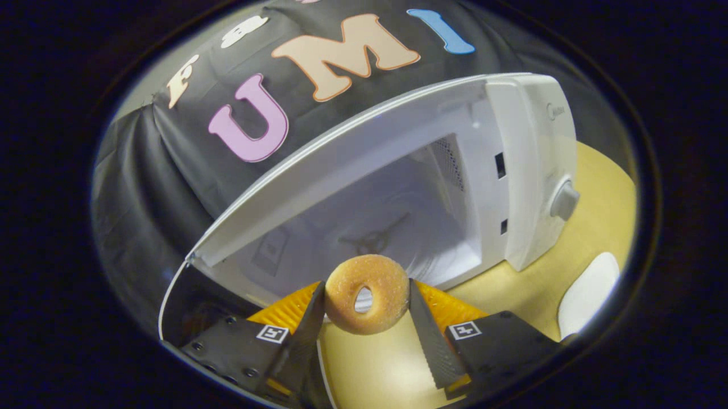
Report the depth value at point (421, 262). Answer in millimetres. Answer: The depth of point (421, 262) is 238mm.
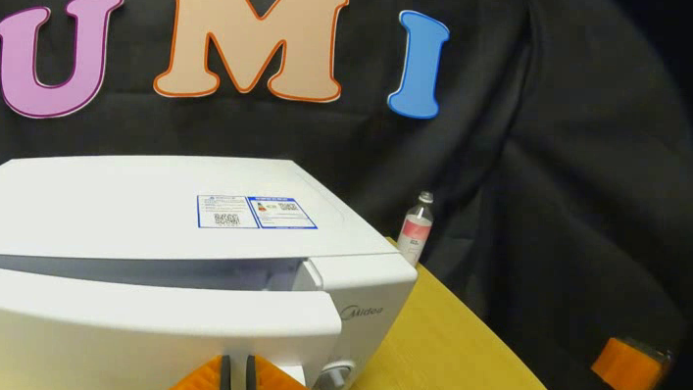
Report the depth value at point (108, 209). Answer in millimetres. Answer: The depth of point (108, 209) is 174mm.
